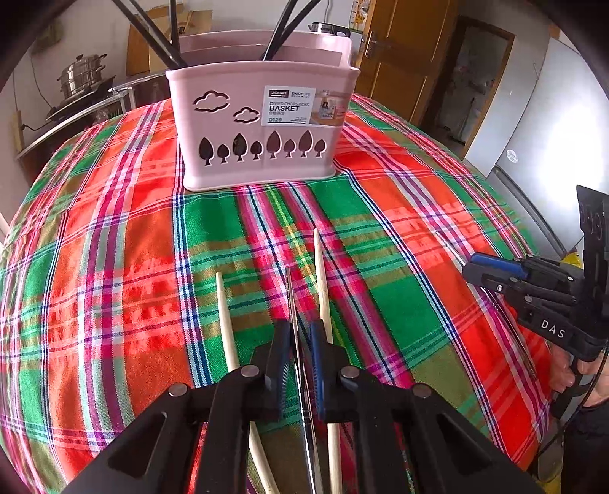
What's the depth of the metal chopstick at column 293, row 304 in this frame (centimeters)?
13.7cm
Depth estimate for the pink chopstick basket at column 263, row 125, please. Report lengths in centimeters.
15.7cm
Estimate the camera's range to the spot at column 295, row 422. Report lengths in centimeters.
10.0cm
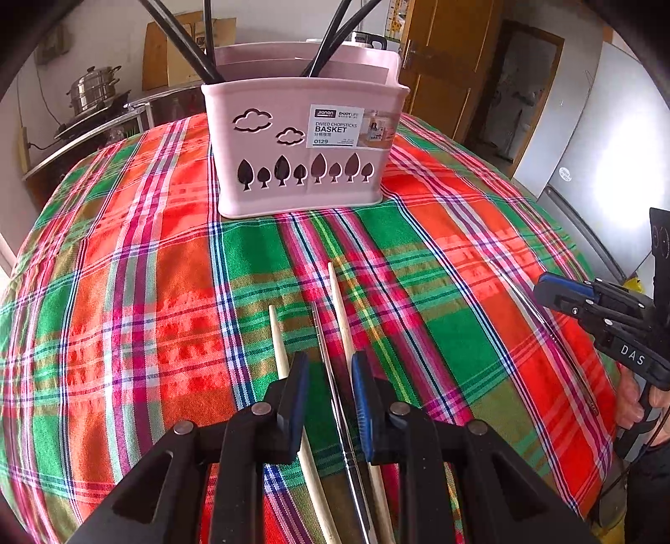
What's the depth of the metal chopstick at column 332, row 383 in this frame (centimeters)?
12.7cm
Depth estimate for the pink chopstick basket at column 299, row 142, please. Report lengths in centimeters.
16.0cm
Estimate the camera's range to the spot at column 261, row 454. Report lengths in centimeters.
6.3cm
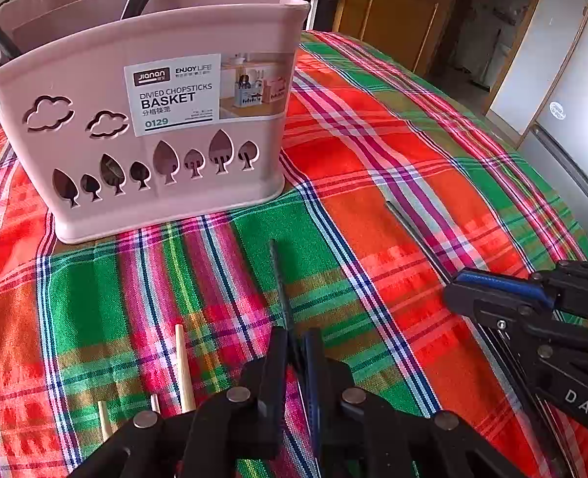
What's the depth of the pink basket at column 155, row 121 in this frame (centimeters)?
11.3cm
Depth estimate for the dark chopstick at column 278, row 279, please. Report lengths in centimeters.
14.4cm
Estimate the camera's range to the cloth at column 399, row 136. Report lengths in centimeters.
23.6cm
